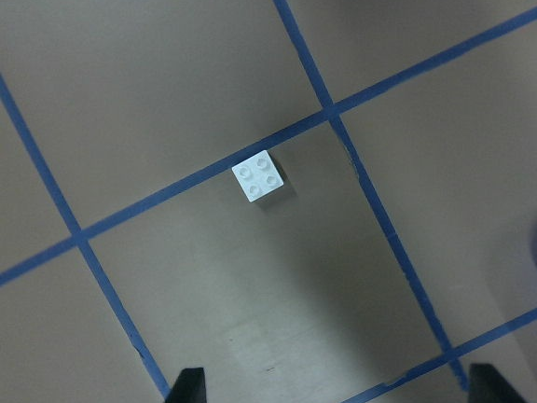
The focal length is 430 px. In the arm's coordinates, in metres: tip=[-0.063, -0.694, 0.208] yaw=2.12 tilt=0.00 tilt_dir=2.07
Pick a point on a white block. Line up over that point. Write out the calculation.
White block: at (258, 176)
Spot straight below the gripper: (314, 258)
Offset right in the picture ≈ -0.046 m
Offset up in the picture ≈ 0.073 m
Picture right, in the arm's axes = (cos(yaw), sin(yaw)) = (cos(2.12), sin(2.12)) = (-0.522, 0.853)
Picture up, in the arm's axes = (-sin(yaw), cos(yaw)) = (-0.853, -0.522)
Move = offset right · picture right + offset up · picture up = -0.046 · (-0.522, 0.853) + 0.073 · (-0.853, -0.522) = (-0.038, -0.077) m
Target = tip + move = (-0.063, -0.694) + (-0.038, -0.077) = (-0.101, -0.771) m
Length of the move = √((-0.038)² + (-0.077)²) = 0.086 m
Lined up already (within 0.02 m)? 0.086 ≥ 0.02, so no
